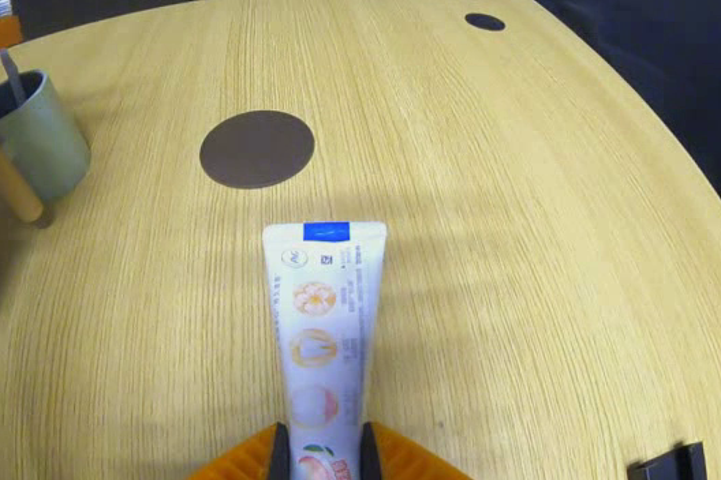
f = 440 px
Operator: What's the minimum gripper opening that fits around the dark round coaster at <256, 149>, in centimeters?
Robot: It measures about 9.2 centimeters.
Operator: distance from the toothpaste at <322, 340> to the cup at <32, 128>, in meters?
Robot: Around 0.291 meters, point to point.
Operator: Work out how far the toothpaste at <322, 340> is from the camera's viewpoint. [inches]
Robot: The camera is 4.8 inches from the toothpaste at <322, 340>.
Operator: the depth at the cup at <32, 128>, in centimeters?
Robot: Close to 26.9 centimeters.
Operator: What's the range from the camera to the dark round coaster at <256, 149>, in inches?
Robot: 13.5 inches, roughly.
